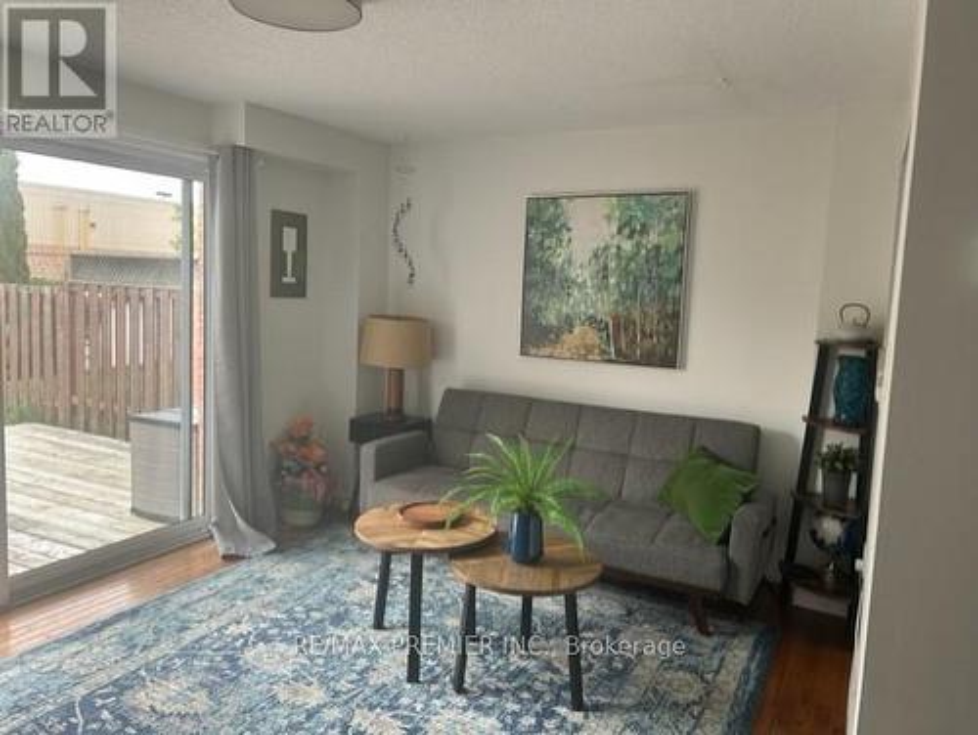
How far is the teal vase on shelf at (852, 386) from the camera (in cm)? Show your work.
Opposite edges: (858, 354), (848, 426)
Physical size ≈ 32.4 cm
Size in the image = sqrt((858 - 848)^2 + (426 - 354)^2) = 73 px
Focal length ≈ 700 px
Distance from the camera = focal length * physical size / size in the image = 700 * 32.4 / 73 = 310.7 cm
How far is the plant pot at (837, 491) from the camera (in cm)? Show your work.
Opposite edges: (834, 469), (834, 507)
Physical size ≈ 17.3 cm
Size in the image = 507 - 469 = 38 px
Distance from the camera = focal length * physical size / size in the image = 700 * 17.3 / 38 = 318.7 cm
